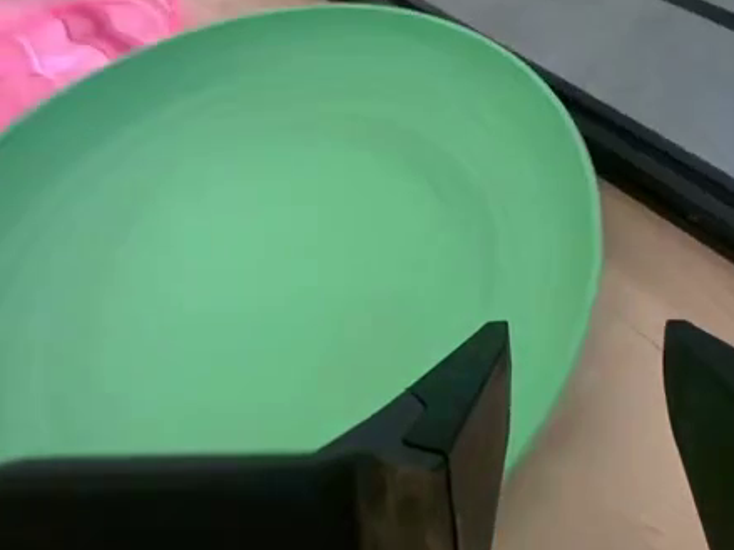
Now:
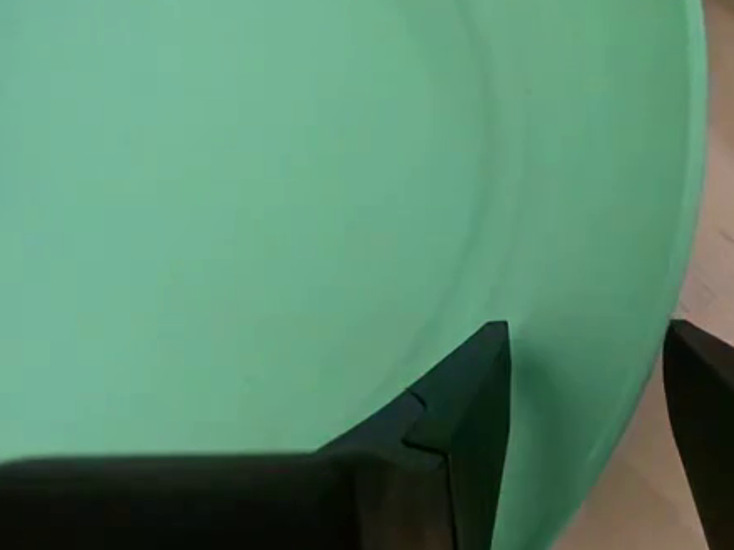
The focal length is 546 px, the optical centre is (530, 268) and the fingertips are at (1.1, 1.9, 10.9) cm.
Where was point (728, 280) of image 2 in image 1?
[617, 343]
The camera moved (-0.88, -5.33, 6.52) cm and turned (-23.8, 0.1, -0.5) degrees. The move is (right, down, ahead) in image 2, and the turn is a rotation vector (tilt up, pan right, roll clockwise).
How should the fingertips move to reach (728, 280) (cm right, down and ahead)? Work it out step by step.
In image 1: (617, 343)
Lens distortion: small
Corrected for the turn = (617, 343) rotated by (23.8, -0.1, 0.5) degrees = (619, 112)
Shift in y = 112 - 280 = -168 px
Pixels from centre = 112 - 268 = -156 px
Depth = (focal length * move down - pixels from centre * move ahead) / shift = (546 * (-5.33) - (-156) * 6.52) / (-168) = (-2910.18 - (-1017.12)) / (-168) = -1893.06 / (-168) = 11.3 cm
Right of the camera = (x - centre x) * depth / focal length = (728 - 530) * 11.3 / 546 = 4.1 cm
Down from the camera = (y - centre y) * depth / focal length = (280 - 268) * 11.3 / 546 = 0.2 cm
Offset = (right, down, depth) - fingertips = (4.1, 0.2, 11.3) - (1.1, 1.9, 10.9) = (3.0, -1.7, 0.4) cm
If I closed now, would that point be between the fingertips? maybe
